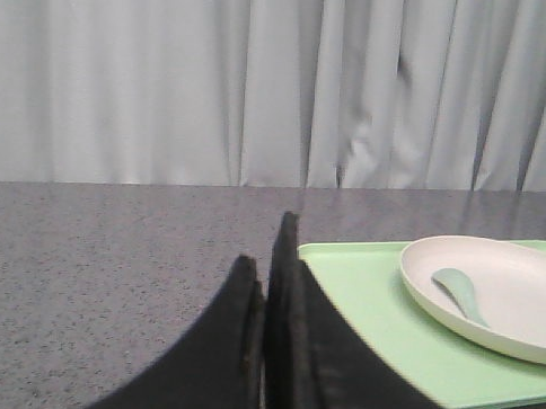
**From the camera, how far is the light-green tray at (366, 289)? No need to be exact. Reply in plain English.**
About 57 cm from the camera.

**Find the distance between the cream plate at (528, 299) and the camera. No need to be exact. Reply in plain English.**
About 58 cm.

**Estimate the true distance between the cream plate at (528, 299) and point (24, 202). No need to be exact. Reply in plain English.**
Around 59 cm, point to point.

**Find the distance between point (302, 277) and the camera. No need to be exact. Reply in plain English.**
Depth: 10 cm.

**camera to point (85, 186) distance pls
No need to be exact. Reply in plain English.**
Close to 76 cm.

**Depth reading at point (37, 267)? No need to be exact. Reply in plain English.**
53 cm from the camera.

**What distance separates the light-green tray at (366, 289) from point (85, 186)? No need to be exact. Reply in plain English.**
Approximately 42 cm.

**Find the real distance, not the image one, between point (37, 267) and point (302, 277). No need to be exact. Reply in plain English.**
That's roughly 49 cm.

